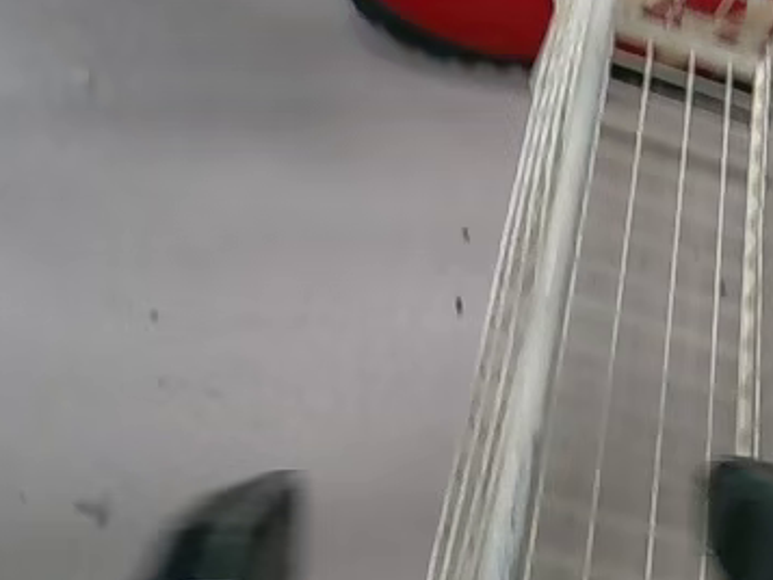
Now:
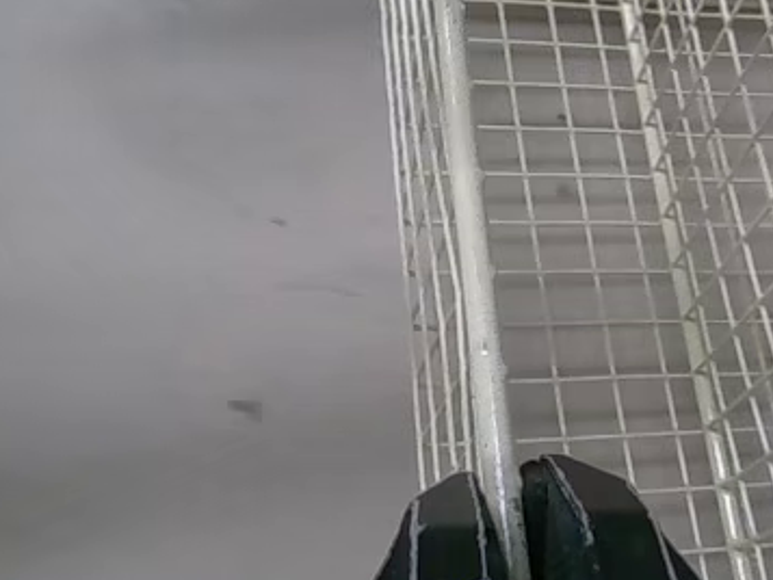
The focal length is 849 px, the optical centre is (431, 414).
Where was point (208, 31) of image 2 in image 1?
[98, 116]
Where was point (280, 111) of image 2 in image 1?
[161, 198]
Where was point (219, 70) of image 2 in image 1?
[103, 154]
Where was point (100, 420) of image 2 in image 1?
out of view
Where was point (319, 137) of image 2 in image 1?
[199, 226]
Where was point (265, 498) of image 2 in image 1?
out of view
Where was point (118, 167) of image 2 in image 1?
out of view
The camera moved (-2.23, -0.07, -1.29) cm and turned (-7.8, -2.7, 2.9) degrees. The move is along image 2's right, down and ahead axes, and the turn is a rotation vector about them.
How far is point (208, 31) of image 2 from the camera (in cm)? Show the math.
Same point in image 1: (98, 116)
Lens distortion: small
With the camera's turn undone = (98, 116) rotated by (7.8, 2.7, -2.9) degrees = (108, 3)
Parallax in x = 108 - 208 = -100 px
Pixels from centre = 108 - 431 = -323 px
Depth = (focal length * move right - pixels from centre * move ahead) / parallax = (849 * (-2.23) - (-323) * (-1.29)) / (-100) = (-1893.27 - 416.67) / (-100) = -2309.94 / (-100) = 23.1 cm
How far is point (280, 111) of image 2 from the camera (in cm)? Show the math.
Same point in image 1: (161, 198)
Lens distortion: small
With the camera's turn undone = (161, 198) rotated by (7.8, 2.7, -2.9) degrees = (180, 88)
Parallax in x = 180 - 280 = -100 px
Pixels from centre = 180 - 431 = -251 px
Depth = (focal length * move right - pixels from centre * move ahead) / parallax = (849 * (-2.23) - (-251) * (-1.29)) / (-100) = (-1893.27 - 323.79) / (-100) = -2217.06 / (-100) = 22.2 cm
